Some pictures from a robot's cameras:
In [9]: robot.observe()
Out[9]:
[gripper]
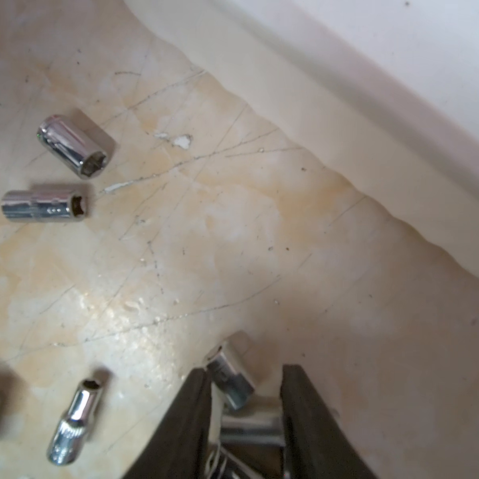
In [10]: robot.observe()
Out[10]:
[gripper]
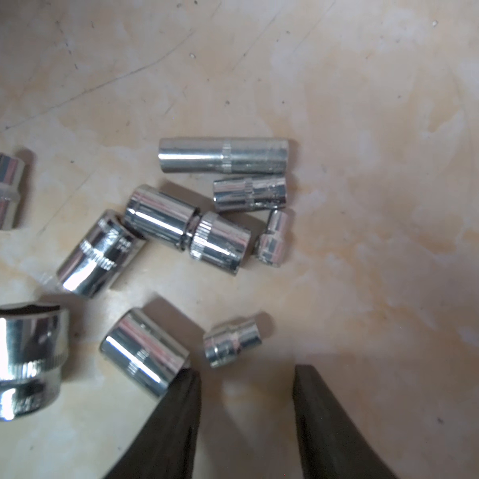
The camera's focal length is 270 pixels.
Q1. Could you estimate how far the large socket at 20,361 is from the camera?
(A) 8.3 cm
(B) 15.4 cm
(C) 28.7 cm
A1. A

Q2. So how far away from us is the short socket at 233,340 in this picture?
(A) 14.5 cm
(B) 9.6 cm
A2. B

